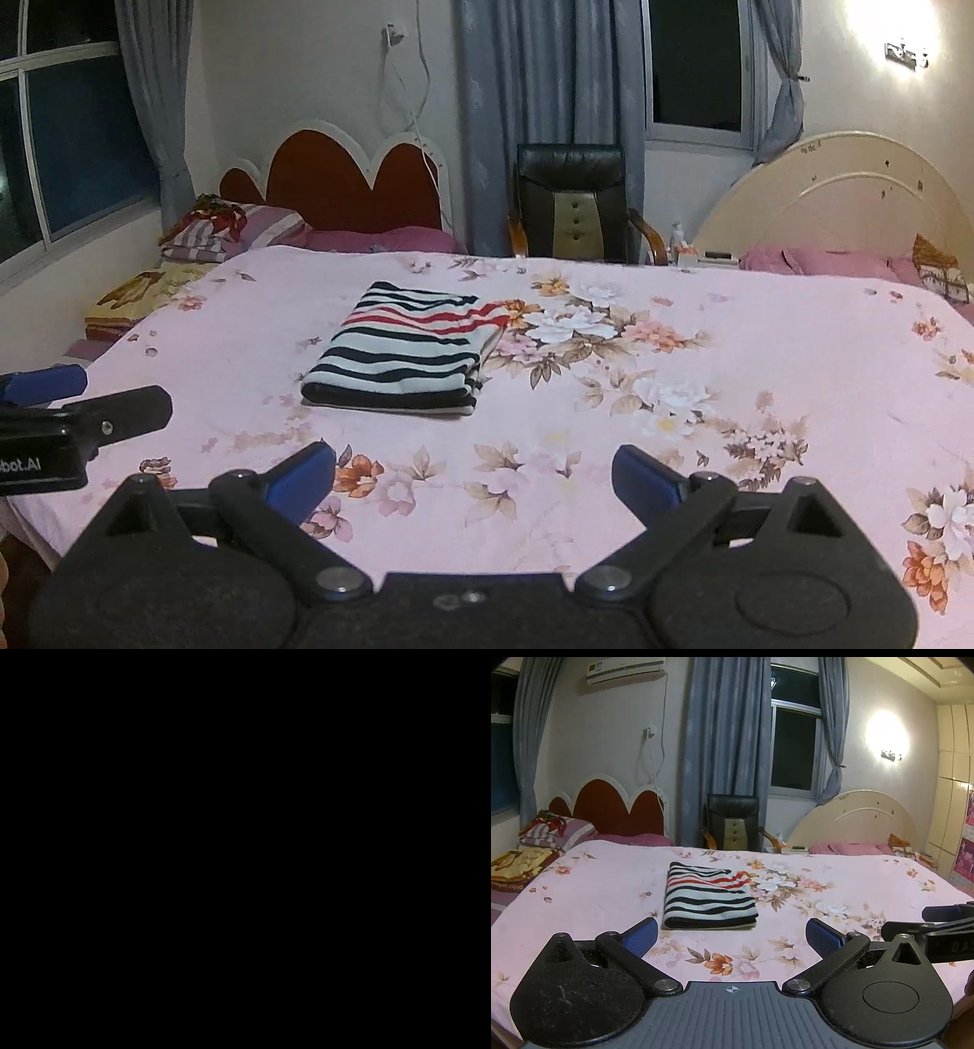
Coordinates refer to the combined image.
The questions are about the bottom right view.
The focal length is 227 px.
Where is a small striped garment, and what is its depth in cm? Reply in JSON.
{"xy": [708, 897], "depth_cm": 54.9}
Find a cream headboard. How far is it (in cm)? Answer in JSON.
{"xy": [859, 820], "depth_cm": 217.5}
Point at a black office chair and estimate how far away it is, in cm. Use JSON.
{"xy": [734, 821], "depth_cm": 185.8}
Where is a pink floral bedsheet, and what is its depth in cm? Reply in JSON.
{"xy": [597, 886], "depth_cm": 57.8}
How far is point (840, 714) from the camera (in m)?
1.665
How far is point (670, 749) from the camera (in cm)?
181.3
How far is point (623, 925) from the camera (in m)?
0.470
